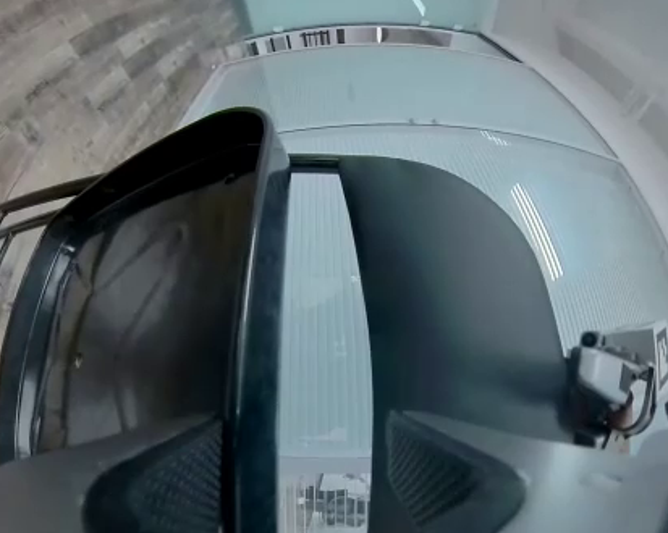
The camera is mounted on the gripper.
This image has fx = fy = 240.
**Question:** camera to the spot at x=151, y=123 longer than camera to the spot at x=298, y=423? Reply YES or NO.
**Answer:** YES.

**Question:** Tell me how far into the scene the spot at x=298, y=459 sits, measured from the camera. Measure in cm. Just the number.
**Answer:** 38.3

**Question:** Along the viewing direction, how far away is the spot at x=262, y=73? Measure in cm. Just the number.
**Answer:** 119.1

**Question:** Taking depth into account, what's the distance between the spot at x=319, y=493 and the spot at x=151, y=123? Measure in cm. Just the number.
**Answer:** 137.6

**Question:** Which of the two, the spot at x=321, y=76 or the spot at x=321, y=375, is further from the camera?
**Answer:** spot at x=321, y=76

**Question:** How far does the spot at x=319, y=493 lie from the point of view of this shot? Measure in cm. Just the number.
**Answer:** 35.5

